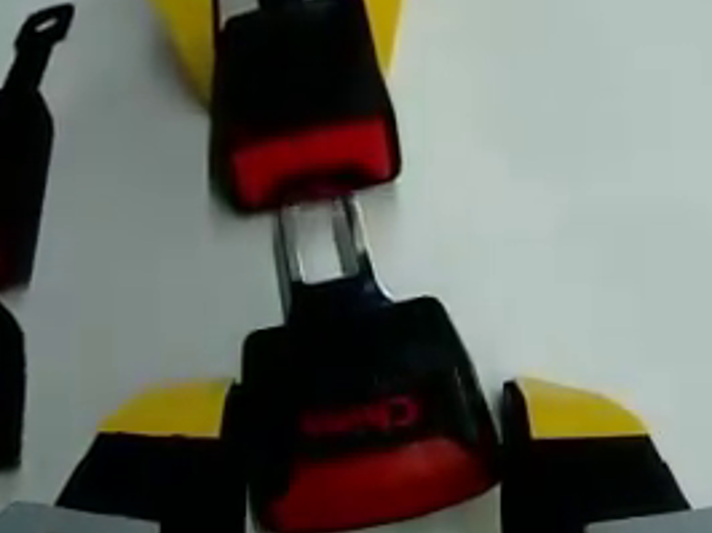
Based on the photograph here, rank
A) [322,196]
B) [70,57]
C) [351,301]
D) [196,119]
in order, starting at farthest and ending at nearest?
[70,57]
[196,119]
[322,196]
[351,301]

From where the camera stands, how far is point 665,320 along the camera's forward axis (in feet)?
0.454

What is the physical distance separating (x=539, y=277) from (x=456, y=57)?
0.306 feet

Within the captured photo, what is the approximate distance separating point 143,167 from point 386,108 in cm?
8.5

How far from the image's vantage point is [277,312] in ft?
0.490

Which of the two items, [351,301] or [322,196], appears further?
[322,196]

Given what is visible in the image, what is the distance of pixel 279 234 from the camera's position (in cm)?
16.1

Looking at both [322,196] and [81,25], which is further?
[81,25]

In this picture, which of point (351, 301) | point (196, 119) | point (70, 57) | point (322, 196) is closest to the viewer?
point (351, 301)

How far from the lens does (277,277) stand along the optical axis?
15.5 centimetres

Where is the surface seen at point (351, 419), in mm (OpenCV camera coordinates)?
(-1, 30, 107)

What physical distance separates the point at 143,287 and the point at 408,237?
0.252ft

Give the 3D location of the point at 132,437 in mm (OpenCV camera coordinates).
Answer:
(-38, 31, 90)

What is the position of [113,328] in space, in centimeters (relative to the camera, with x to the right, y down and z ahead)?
(-6.7, 2.0, 14.9)

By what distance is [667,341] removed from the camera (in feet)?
0.443

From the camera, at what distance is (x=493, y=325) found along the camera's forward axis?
0.469 ft

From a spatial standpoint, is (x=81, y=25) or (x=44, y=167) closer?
(x=44, y=167)

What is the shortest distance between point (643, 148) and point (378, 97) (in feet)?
0.299

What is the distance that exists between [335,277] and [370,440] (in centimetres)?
5.8

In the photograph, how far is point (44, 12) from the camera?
9.11 inches

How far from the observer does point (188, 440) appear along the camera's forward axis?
0.299ft

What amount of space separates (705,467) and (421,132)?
0.433ft

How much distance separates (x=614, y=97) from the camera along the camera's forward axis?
0.591 feet
